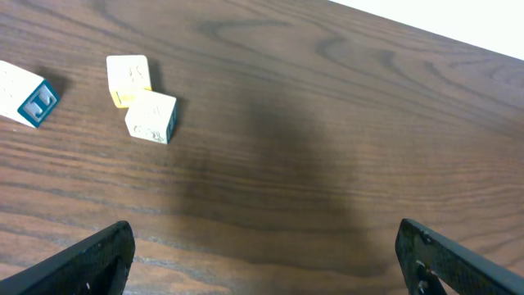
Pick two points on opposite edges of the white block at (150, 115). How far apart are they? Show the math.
True span: about 3.8 cm
Endpoints: (146, 138), (156, 93)
Apparent span = sqrt((156 - 146)^2 + (138 - 93)^2) = 46 px
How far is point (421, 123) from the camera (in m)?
0.323
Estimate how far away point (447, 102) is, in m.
0.353
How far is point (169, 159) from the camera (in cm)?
22.1
